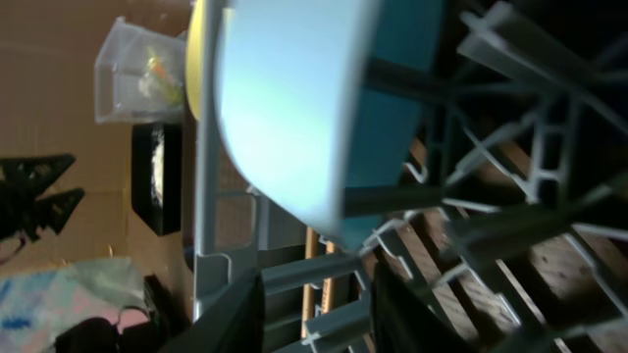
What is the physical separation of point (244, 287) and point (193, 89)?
1.363ft

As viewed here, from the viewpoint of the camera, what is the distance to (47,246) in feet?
2.954

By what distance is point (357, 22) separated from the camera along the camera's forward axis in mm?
60

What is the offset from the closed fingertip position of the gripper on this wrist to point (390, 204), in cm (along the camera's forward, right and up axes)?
(4.4, 3.5, 2.2)

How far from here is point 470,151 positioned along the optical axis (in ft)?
0.492

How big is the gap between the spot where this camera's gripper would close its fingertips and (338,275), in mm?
117

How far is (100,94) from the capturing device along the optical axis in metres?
0.672

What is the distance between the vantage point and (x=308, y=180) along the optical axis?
0.080m

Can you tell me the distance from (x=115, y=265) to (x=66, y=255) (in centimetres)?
13.8

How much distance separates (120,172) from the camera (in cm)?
98.3

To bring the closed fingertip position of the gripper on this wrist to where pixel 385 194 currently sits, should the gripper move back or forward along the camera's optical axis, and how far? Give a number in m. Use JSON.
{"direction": "forward", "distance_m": 0.044}

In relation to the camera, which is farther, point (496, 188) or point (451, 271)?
point (451, 271)

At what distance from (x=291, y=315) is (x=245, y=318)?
0.188 meters

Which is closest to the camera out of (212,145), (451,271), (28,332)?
(451,271)

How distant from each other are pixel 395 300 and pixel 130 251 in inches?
42.67

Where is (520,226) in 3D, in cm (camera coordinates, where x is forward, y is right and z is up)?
(9.0, 6.0, -1.5)

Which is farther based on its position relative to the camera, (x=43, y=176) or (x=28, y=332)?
(x=28, y=332)

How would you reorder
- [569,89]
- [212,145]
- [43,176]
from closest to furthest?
1. [569,89]
2. [212,145]
3. [43,176]

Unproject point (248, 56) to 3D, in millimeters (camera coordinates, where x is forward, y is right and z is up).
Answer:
(82, -16, 31)

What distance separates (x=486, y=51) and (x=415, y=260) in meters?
0.140

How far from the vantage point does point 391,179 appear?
0.170m

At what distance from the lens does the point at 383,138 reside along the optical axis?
161 millimetres

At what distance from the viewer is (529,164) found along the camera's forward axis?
131 millimetres

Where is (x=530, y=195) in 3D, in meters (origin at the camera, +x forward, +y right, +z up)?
(0.129, 0.090, -0.008)

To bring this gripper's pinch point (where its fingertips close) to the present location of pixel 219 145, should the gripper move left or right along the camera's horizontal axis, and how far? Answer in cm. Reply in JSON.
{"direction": "left", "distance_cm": 5.7}

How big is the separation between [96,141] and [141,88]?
18.06 inches
